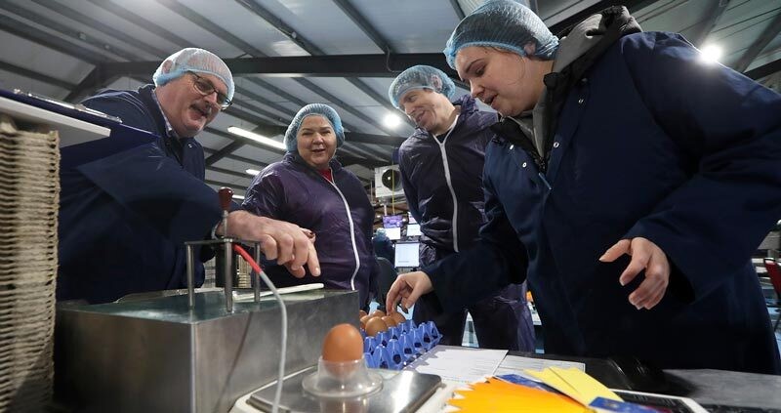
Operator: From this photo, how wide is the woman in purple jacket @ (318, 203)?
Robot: About 48.9 centimetres.
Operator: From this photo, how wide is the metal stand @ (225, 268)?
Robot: About 10.9 centimetres.
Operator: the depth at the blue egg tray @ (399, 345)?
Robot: About 105.8 centimetres.
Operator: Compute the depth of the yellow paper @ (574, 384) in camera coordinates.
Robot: About 71.6 centimetres.
